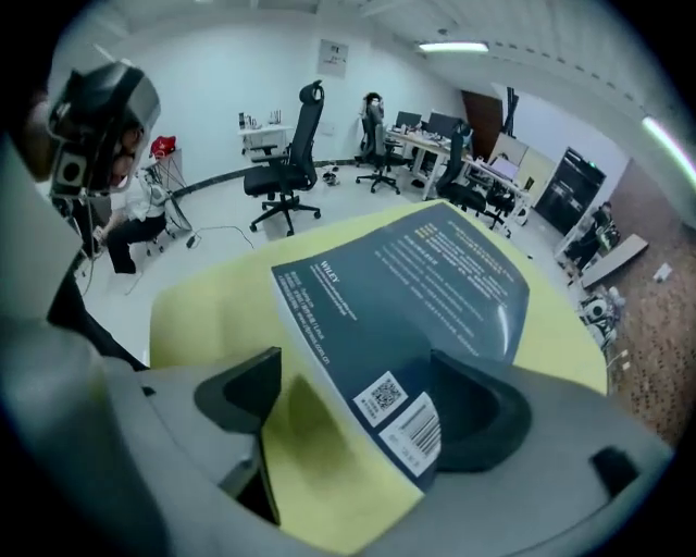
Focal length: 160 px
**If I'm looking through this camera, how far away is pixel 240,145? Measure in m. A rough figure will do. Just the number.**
1.9

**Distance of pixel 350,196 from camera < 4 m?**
Yes

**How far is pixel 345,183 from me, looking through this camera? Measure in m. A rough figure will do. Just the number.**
2.3

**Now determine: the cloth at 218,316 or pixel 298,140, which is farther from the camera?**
pixel 298,140

